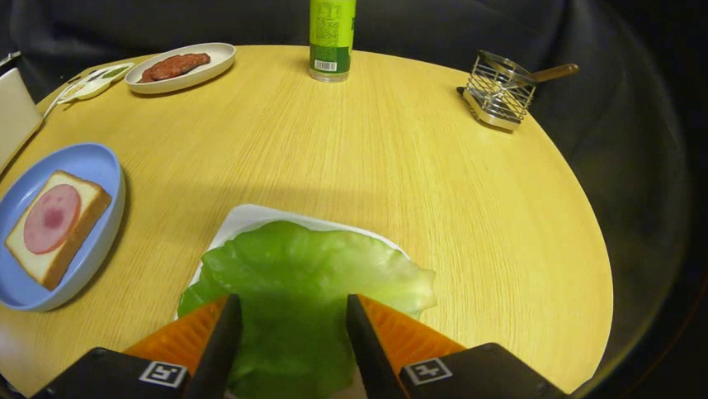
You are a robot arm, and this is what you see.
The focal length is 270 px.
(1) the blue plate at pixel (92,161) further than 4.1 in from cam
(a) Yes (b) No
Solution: (a)
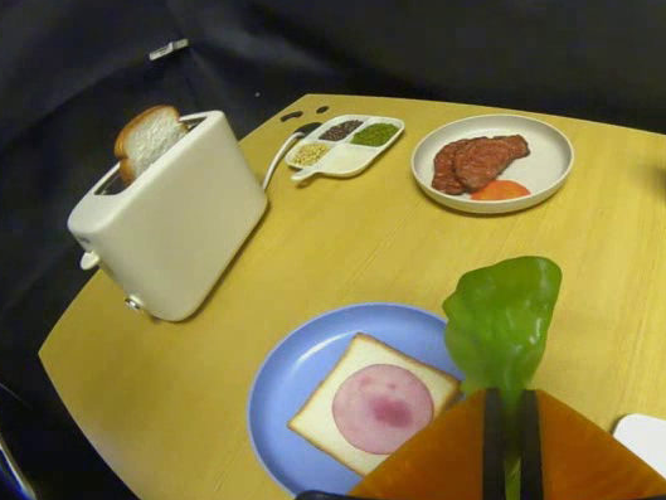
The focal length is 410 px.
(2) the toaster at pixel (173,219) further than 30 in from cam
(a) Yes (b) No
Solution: (b)
